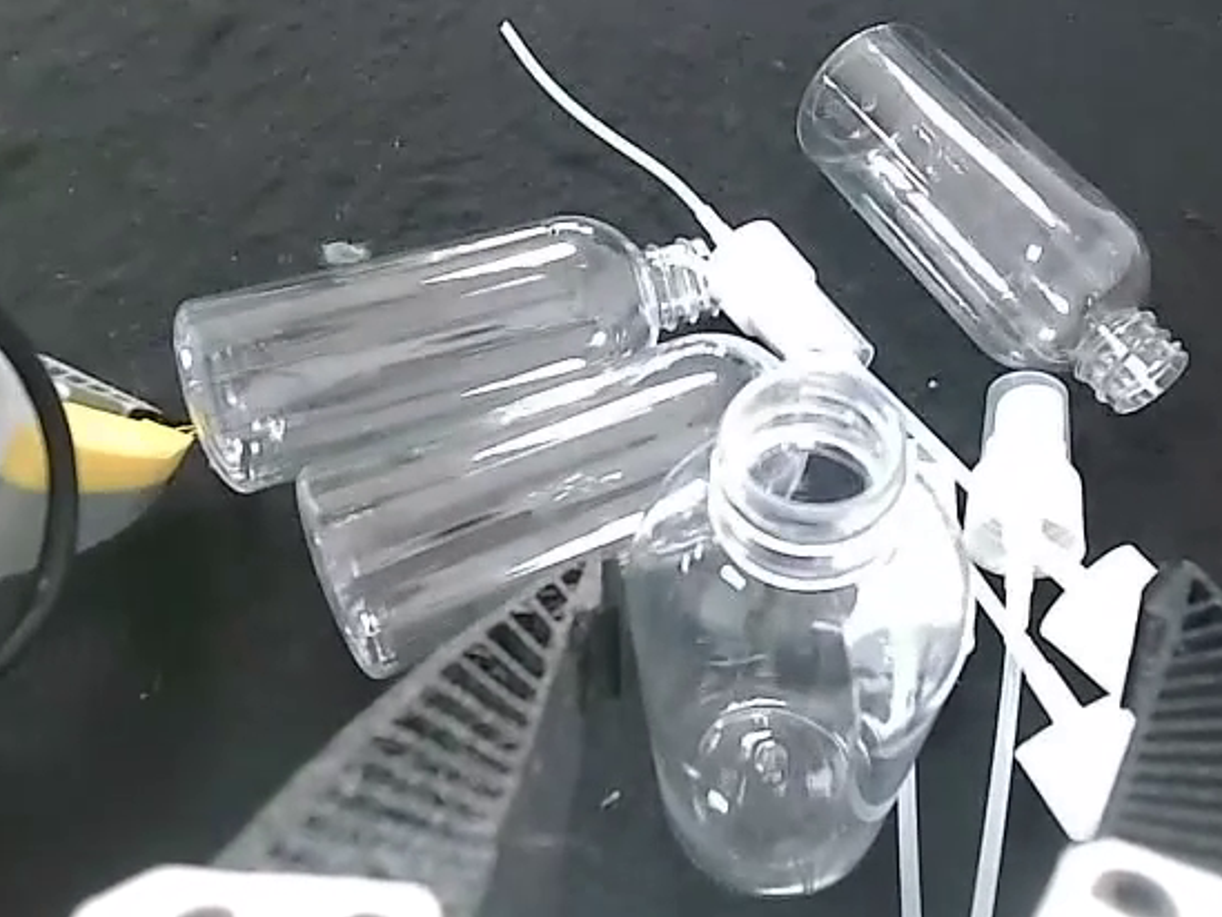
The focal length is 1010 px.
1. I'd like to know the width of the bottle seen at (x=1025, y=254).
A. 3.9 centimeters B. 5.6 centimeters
A.
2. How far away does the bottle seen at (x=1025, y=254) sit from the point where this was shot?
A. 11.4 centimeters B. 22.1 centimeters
B.
